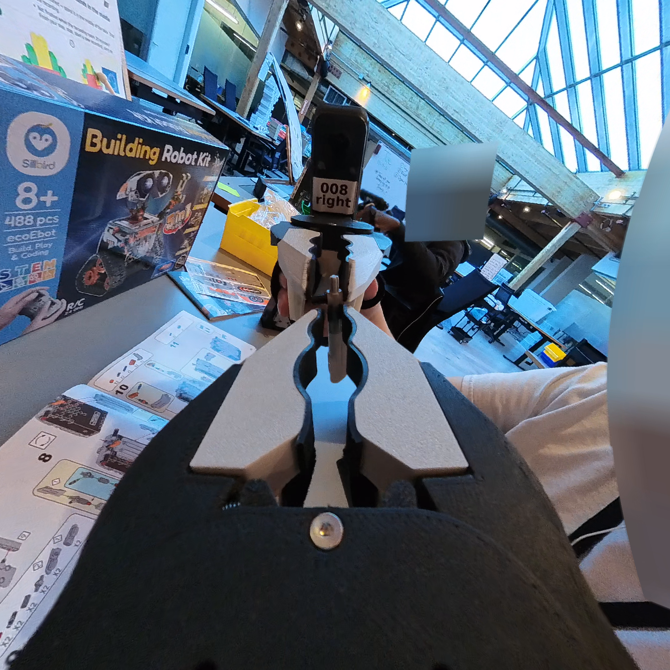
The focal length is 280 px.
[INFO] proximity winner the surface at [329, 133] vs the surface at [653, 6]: surface at [329, 133]
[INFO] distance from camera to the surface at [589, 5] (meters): 4.35
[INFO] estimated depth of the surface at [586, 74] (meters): 4.96
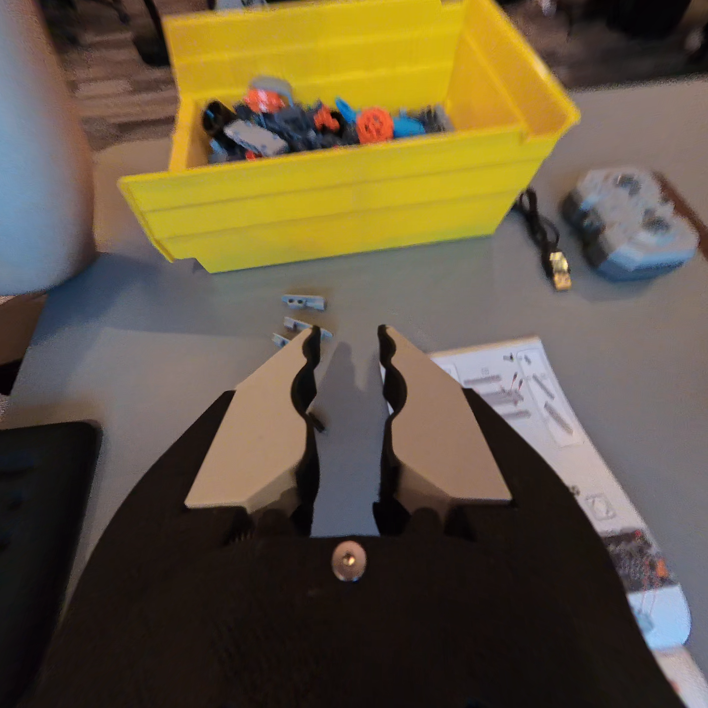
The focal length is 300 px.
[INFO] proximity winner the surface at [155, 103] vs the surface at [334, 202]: surface at [334, 202]
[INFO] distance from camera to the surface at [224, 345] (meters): 0.24
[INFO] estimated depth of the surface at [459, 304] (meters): 0.25
